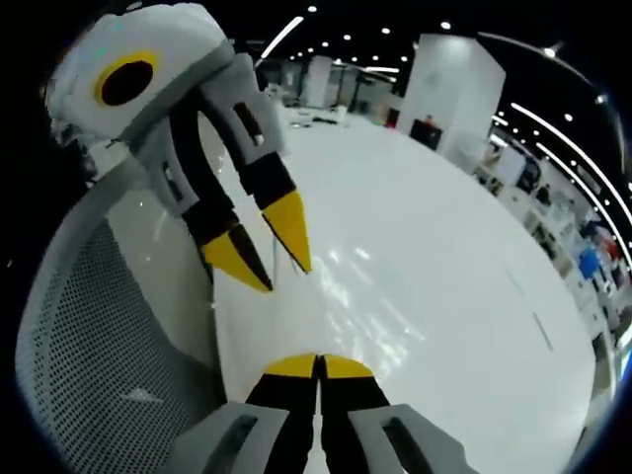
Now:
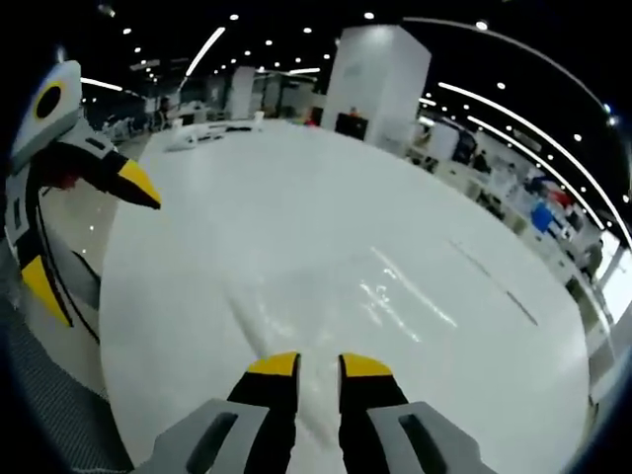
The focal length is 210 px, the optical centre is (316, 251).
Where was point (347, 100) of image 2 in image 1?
[423, 106]
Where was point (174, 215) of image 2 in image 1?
hidden
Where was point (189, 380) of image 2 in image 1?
[300, 312]
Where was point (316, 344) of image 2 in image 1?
[395, 304]
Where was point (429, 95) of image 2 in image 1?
[501, 114]
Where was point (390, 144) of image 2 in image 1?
[460, 159]
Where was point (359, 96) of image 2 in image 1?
[436, 104]
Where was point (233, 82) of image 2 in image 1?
[309, 70]
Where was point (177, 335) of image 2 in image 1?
[293, 279]
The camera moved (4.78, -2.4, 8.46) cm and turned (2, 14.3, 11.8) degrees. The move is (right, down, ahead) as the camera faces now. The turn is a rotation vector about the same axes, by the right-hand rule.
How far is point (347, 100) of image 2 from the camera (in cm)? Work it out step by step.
In image 1: (423, 106)
Lens distortion: too large to triangulate
Estimated depth ≈ 211.3 cm
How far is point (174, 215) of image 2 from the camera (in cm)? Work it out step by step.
In image 1: hidden, so can't triangulate
Estimated depth ≈ 27.9 cm
